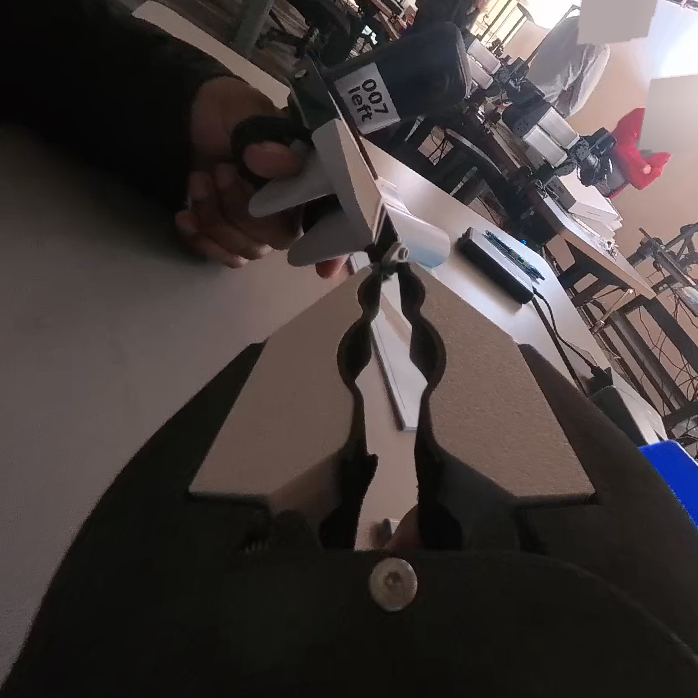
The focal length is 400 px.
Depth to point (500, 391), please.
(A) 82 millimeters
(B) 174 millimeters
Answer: A
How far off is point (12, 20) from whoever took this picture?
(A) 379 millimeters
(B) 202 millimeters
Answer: B
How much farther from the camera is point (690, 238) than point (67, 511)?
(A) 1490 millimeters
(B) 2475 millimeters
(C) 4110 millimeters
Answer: B
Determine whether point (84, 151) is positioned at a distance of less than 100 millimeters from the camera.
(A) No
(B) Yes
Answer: A
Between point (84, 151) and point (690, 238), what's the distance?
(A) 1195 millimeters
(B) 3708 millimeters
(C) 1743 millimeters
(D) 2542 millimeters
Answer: B
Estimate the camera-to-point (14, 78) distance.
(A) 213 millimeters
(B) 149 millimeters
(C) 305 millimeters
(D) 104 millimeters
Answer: A
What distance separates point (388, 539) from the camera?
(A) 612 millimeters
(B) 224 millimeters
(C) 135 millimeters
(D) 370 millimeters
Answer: B
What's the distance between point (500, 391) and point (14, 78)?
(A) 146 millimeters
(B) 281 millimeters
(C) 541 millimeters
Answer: B
